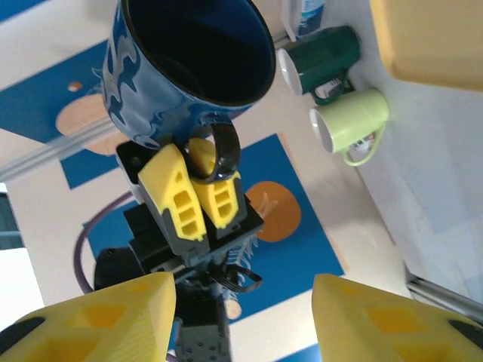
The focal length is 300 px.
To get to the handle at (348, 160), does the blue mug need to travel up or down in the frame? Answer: down
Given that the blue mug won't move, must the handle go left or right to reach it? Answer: left
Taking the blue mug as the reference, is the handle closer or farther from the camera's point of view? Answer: farther
